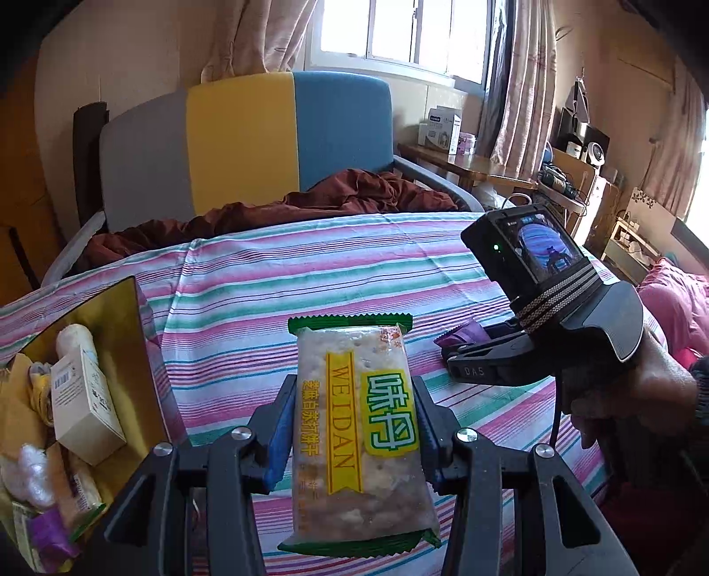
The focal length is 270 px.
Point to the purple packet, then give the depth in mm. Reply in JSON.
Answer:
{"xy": [465, 335], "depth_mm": 245}

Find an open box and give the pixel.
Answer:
(133, 337)

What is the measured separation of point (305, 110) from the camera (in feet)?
2.409

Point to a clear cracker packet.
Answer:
(355, 426)

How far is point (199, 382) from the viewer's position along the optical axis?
214 millimetres

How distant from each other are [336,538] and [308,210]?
482 millimetres

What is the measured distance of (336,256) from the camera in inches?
14.67

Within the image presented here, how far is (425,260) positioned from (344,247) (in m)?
0.120

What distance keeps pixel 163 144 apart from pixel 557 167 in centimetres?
229.8

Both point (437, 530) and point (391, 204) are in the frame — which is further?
point (391, 204)

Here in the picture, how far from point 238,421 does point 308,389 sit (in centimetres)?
12.6

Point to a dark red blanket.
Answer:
(310, 204)

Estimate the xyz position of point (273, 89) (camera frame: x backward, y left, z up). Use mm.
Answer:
(-664, 264, 739)

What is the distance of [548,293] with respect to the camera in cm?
11.2

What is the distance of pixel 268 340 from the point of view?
25.3 centimetres

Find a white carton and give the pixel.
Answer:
[84,408]

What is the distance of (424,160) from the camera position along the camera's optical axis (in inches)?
40.17

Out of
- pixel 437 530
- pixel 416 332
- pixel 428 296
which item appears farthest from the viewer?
pixel 428 296

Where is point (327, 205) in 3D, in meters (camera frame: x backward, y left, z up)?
(-0.564, 0.054, 0.227)

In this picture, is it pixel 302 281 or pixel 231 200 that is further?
pixel 231 200

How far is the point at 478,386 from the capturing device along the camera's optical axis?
0.228 metres

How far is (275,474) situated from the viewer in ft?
0.228
